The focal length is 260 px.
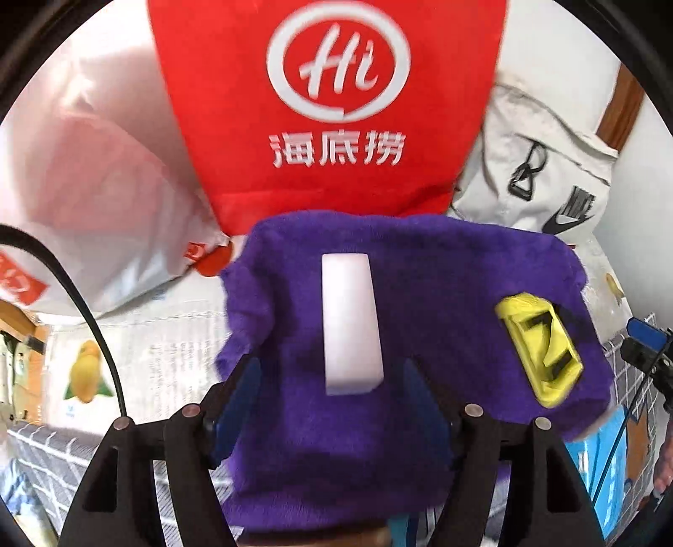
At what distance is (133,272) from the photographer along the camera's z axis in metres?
0.162

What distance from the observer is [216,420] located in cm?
6.9

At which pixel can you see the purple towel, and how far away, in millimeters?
[421, 303], 201 millimeters

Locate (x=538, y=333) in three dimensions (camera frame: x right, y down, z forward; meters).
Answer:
(0.177, 0.036, 0.168)

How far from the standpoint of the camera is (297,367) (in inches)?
6.85

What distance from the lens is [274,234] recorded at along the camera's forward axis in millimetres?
195

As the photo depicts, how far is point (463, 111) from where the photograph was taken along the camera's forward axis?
5.27 inches

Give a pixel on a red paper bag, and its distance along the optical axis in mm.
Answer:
(328, 105), 133 mm

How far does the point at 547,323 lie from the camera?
173 mm

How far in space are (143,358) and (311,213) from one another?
190mm

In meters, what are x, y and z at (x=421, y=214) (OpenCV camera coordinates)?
(0.078, -0.068, 0.209)

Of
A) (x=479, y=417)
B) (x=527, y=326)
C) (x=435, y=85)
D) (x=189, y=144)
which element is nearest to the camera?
(x=479, y=417)

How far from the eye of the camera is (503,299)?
8.03 inches

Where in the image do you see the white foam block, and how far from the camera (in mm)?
(351, 322), 137 mm

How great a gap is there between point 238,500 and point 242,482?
0.040ft

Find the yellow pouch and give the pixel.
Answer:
(541,347)

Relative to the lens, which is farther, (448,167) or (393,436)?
(448,167)

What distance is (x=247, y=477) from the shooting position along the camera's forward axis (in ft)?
0.357

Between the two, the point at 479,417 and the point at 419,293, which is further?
the point at 419,293

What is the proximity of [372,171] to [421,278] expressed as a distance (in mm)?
98

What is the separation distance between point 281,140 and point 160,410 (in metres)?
0.220
